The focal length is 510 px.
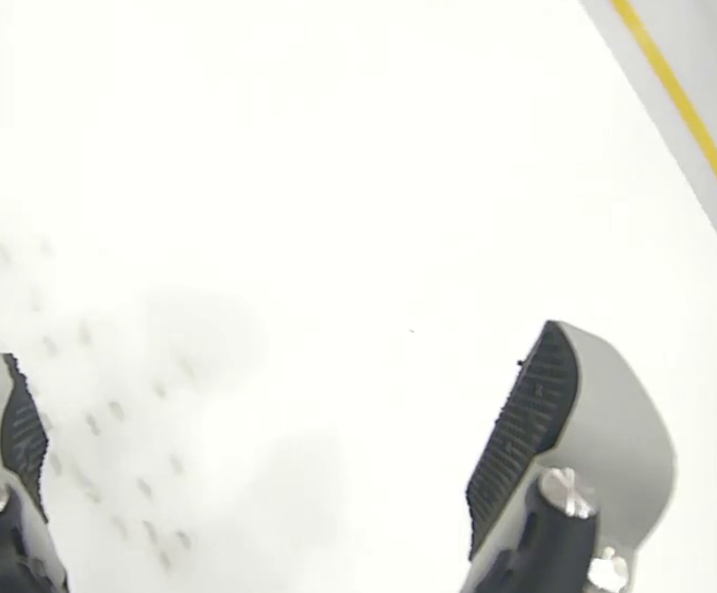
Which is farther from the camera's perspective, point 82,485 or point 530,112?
point 530,112

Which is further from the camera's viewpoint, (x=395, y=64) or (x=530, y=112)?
(x=530, y=112)

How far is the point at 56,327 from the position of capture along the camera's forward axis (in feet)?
0.537

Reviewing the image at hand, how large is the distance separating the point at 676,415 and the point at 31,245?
0.334 meters

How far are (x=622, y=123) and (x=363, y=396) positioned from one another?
0.796ft

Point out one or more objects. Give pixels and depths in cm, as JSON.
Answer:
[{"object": "white table", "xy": [300, 105], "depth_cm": 23.5}]

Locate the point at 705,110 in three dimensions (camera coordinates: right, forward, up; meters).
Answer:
(1.088, 1.838, 0.582)

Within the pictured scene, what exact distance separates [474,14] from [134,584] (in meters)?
0.323

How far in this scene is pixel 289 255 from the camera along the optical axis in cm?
21.6

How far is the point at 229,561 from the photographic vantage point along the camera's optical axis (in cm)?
17.7

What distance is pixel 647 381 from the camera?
1.001ft

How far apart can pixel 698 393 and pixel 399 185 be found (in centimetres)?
21.4

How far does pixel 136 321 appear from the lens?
178 millimetres

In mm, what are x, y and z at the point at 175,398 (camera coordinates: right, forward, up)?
(-65, 180, -37)

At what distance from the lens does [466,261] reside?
262 millimetres

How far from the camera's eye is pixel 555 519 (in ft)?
0.257

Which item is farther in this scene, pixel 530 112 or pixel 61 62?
pixel 530 112

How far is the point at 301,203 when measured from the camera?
22.5 centimetres
